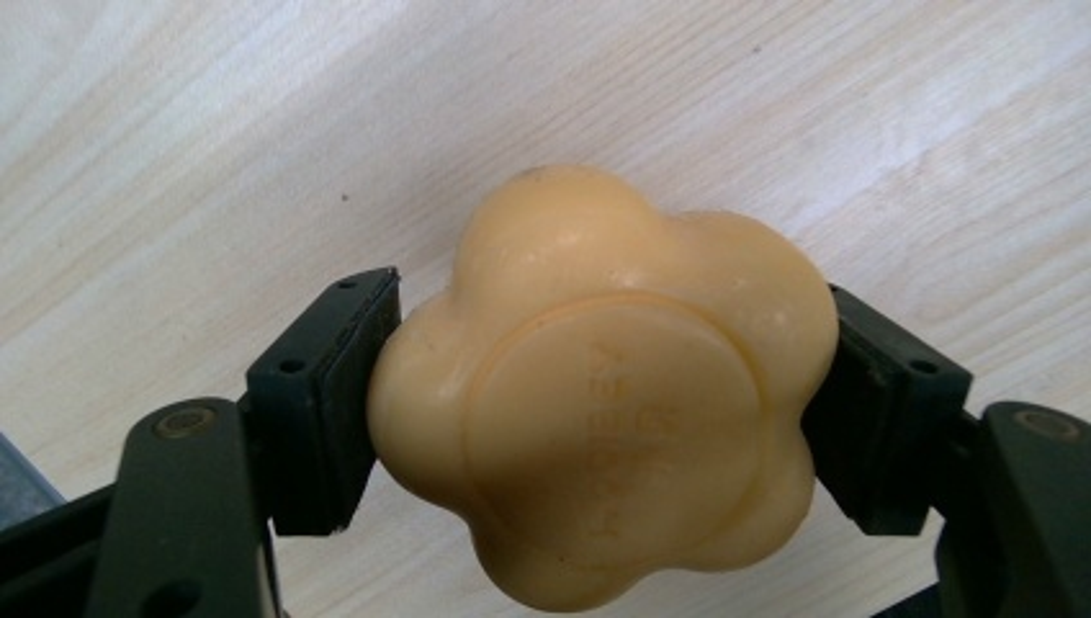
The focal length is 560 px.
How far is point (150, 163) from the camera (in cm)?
12.6
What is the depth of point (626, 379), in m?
0.070
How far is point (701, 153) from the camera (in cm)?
12.6
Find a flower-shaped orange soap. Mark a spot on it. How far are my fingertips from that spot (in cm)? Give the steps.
Where the fingertips would meet: at (593, 346), depth ≈ 11.4 cm
Flower-shaped orange soap: at (595, 382), depth ≈ 7.0 cm
Ahead = object depth - fingertip depth = 7.0 - 11.4 = -4.4 cm
Right of the fingertips ≈ -0.3 cm
Down from the fingertips ≈ 0.2 cm
Total distance = √(ahead² + right² + down²) = √((-4.4)² + (-0.3)² + 0.2²) = 4.4 cm
